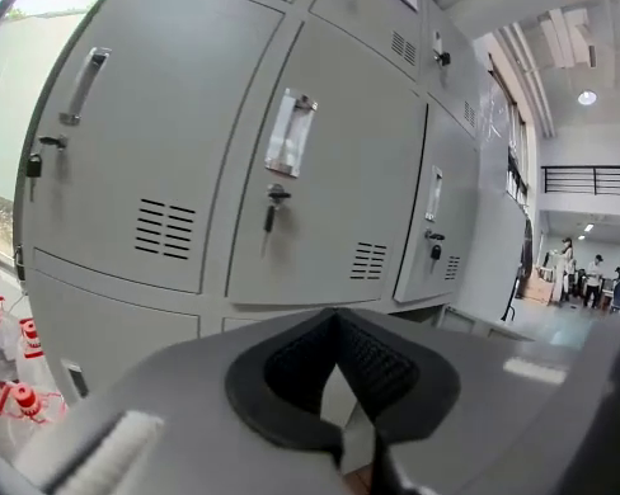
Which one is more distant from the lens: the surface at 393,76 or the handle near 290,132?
surface at 393,76

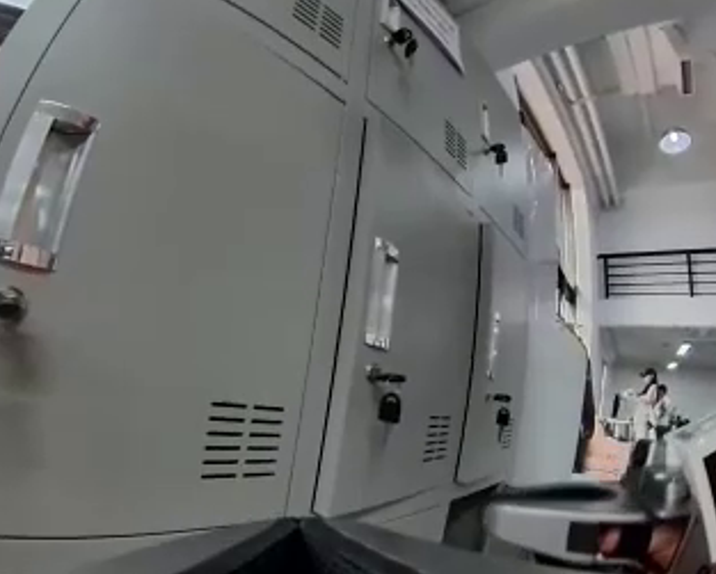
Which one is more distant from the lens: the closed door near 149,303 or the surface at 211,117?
surface at 211,117

